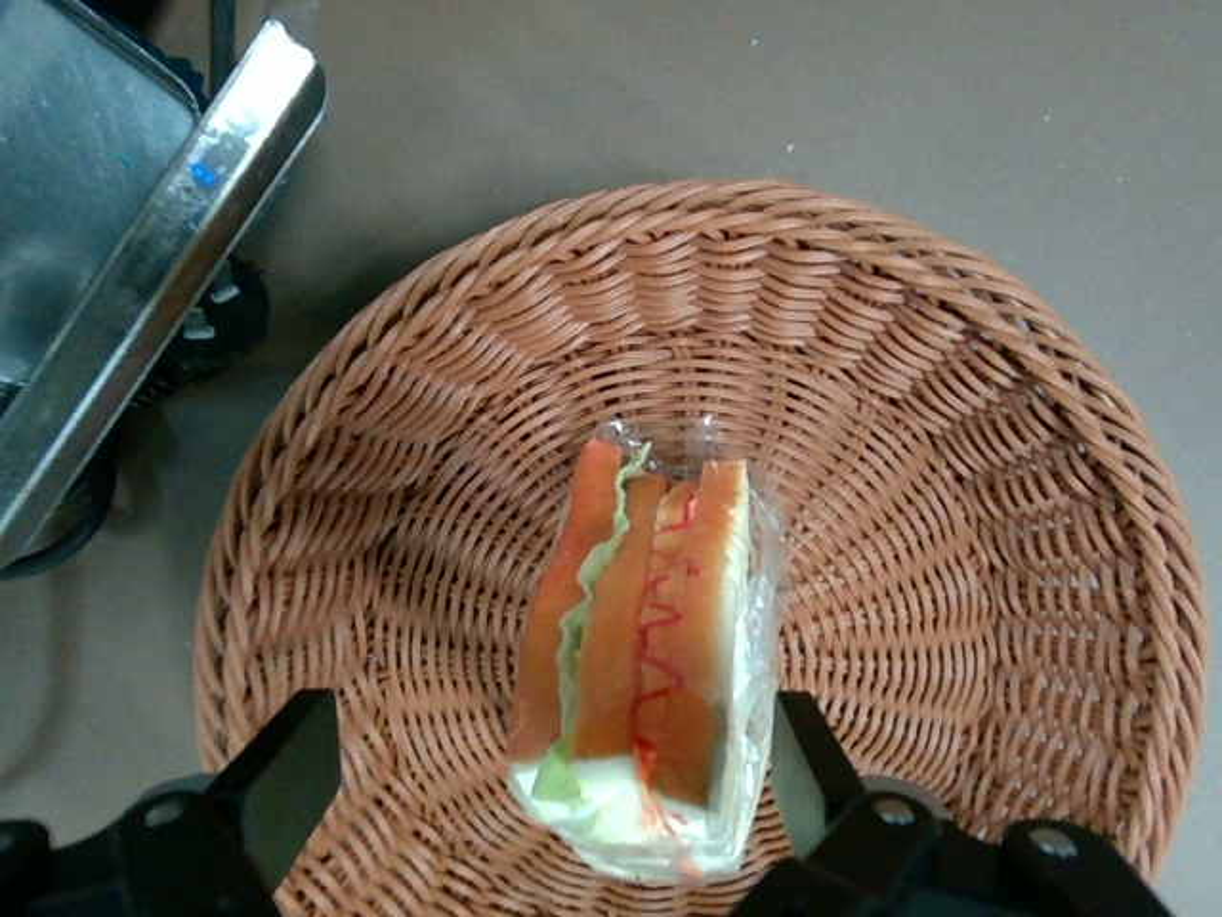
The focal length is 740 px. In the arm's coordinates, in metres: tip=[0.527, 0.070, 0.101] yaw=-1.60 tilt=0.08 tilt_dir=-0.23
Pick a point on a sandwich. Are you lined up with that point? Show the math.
Sandwich: pixel (655, 658)
Where the gripper would land: (561, 705)
Gap right in the picture ≈ 0.020 m
Gap up in the picture ≈ 0.014 m
Picture right, in the arm's axes = (cos(yaw), sin(yaw)) = (cos(-1.60), sin(-1.60)) = (-0.029, -1.000)
Picture up, in the arm's axes = (-sin(yaw), cos(yaw)) = (1.000, -0.029)
Move = gap right × picture right + gap up × picture up = 0.020 × (-0.029, -1.000) + 0.014 × (1.000, -0.029) = (0.013, -0.020) m
Target = tip + move = (0.527, 0.070) + (0.013, -0.020) = (0.540, 0.050) m
Length of the move = √(0.013² + (-0.020)²) = 0.024 m
Lined up (within 0.02 m)? 0.024 ≥ 0.02, so no
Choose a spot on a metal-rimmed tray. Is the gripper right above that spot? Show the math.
Metal-rimmed tray: pixel (161, 306)
Where the gripper would land: (561, 705)
Gap right in the picture ≈ -0.096 m
Gap up in the picture ≈ 0.091 m
Picture right, in the arm's axes = (cos(yaw), sin(yaw)) = (cos(-1.60), sin(-1.60)) = (-0.029, -1.000)
Picture up, in the arm's axes = (-sin(yaw), cos(yaw)) = (1.000, -0.029)
Move = gap right × picture right + gap up × picture up = -0.096 × (-0.029, -1.000) + 0.091 × (1.000, -0.029) = (0.094, 0.093) m
Target = tip + move = (0.527, 0.070) + (0.094, 0.093) = (0.621, 0.163) m
Length of the move = √(0.094² + 0.093²) = 0.132 m
Lined up (within 0.02 m)? 0.132 ≥ 0.02, so no
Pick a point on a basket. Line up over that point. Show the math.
Basket: pixel (963, 478)
Where the gripper would land: (561, 705)
Gap right in the picture ≈ 0.132 m
Gap up in the picture ≈ 0.040 m
Picture right, in the arm's axes = (cos(yaw), sin(yaw)) = (cos(-1.60), sin(-1.60)) = (-0.029, -1.000)
Picture up, in the arm's axes = (-sin(yaw), cos(yaw)) = (1.000, -0.029)
Move = gap right × picture right + gap up × picture up = 0.132 × (-0.029, -1.000) + 0.040 × (1.000, -0.029) = (0.036, -0.133) m
Target = tip + move = (0.527, 0.070) + (0.036, -0.133) = (0.563, -0.063) m
Length of the move = √(0.036² + (-0.133)²) = 0.138 m
Already lined up (within 0.02 m)? 0.138 ≥ 0.02, so no
